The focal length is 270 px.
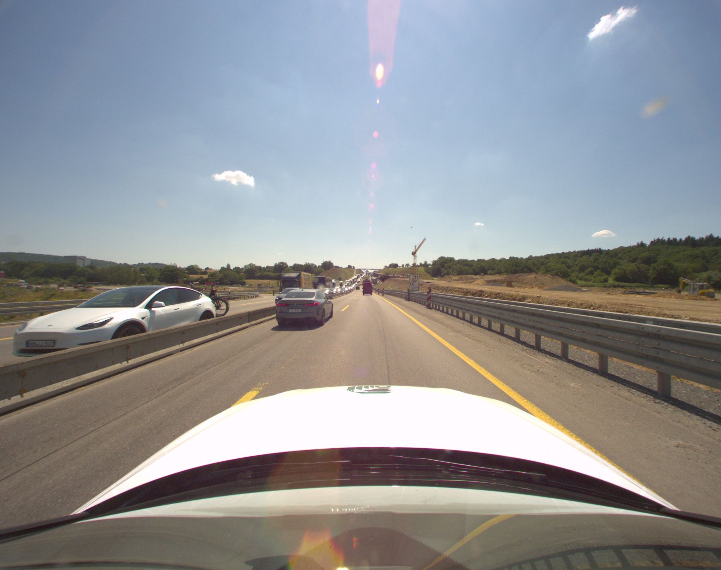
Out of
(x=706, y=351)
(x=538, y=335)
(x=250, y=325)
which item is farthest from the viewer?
(x=250, y=325)

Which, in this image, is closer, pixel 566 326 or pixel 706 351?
pixel 706 351

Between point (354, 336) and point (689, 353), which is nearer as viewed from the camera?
point (689, 353)

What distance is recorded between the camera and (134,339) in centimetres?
511

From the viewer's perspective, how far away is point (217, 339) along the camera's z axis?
26.0 ft

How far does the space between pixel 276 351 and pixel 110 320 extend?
3550 mm

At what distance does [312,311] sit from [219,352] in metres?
3.36

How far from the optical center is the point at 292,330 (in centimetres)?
929

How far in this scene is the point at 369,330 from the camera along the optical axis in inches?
360

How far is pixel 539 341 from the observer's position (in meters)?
6.88

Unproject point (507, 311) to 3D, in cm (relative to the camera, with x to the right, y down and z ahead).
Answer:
(434, 84, 824)

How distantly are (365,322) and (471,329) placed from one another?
13.2 ft

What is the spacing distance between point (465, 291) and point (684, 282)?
32707 millimetres

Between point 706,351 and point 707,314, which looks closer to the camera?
point 706,351

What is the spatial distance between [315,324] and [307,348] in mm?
2812

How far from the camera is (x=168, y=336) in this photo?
605 centimetres

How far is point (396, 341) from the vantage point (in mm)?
7404

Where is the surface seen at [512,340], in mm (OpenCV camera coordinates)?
(4215, 1612, 7726)

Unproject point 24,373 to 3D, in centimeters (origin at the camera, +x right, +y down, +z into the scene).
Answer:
(-442, 115, 350)

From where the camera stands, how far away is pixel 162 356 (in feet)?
18.9

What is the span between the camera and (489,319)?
10017mm

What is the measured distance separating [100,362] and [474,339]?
8206 mm

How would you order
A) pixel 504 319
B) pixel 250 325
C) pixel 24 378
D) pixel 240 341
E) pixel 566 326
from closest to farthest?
pixel 24 378 → pixel 566 326 → pixel 240 341 → pixel 504 319 → pixel 250 325
